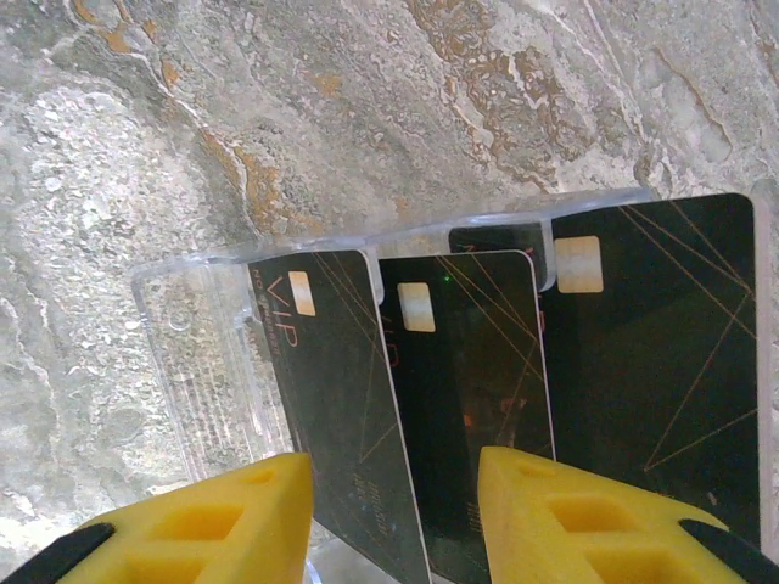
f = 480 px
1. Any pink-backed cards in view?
no
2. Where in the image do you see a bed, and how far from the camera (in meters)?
not visible
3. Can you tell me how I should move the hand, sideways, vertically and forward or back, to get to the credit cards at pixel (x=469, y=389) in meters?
right by 0.016, up by 0.010, forward by 0.013
